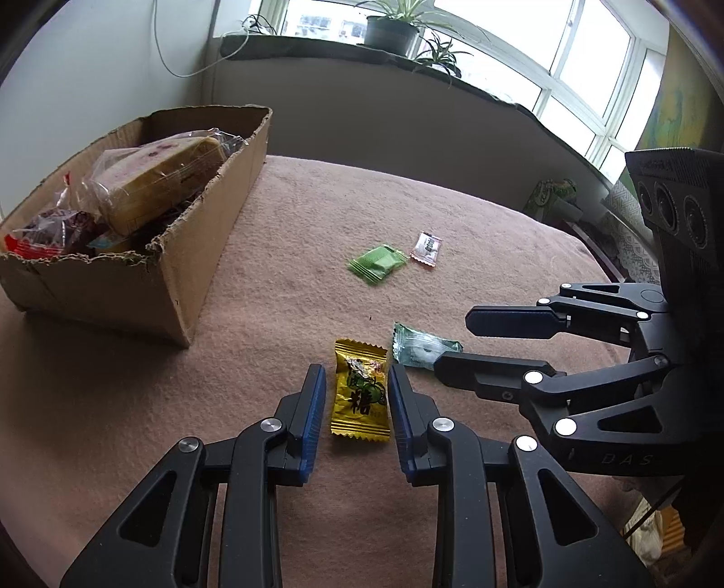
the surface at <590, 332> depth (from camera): 11.4 centimeters
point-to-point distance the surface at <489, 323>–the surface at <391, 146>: 70.1 centimeters
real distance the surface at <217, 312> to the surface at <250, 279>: 3.2 centimeters
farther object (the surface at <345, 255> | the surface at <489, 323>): the surface at <345, 255>
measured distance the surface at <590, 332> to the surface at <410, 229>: 17.5 centimeters
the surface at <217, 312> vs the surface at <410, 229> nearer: the surface at <217, 312>
